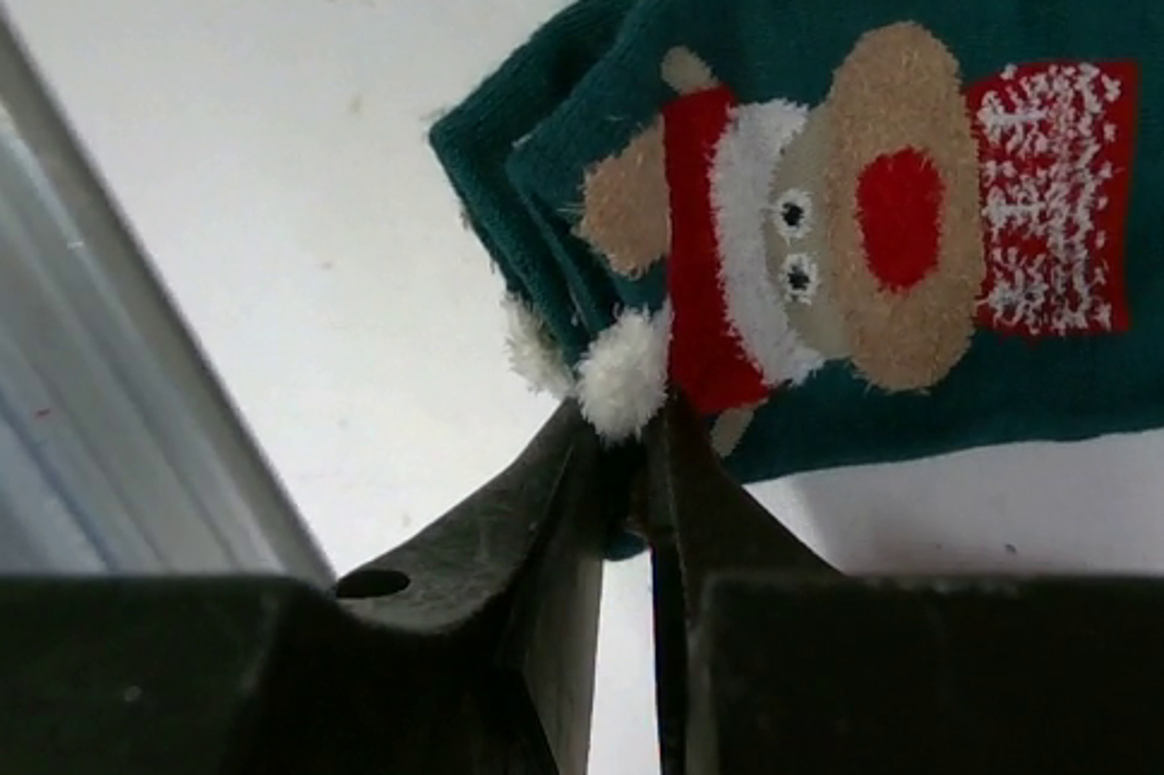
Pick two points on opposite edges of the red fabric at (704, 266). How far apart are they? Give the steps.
Physical size ≈ 4.8 cm
Edges: (685, 96), (721, 410)
Size in the image = √((721 - 685)² + (410 - 96)²) = 316 px
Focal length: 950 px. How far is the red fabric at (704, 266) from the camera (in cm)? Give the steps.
Depth = focal length · physical size / size in the image = 950 · 4.8 / 316 = 14.4 cm
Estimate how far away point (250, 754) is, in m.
0.036
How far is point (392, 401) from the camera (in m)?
0.215
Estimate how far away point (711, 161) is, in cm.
13.2
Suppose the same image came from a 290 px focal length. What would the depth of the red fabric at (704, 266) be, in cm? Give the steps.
Depth = focal length · physical size / size in the image = 290 · 4.8 / 316 = 4.4 cm
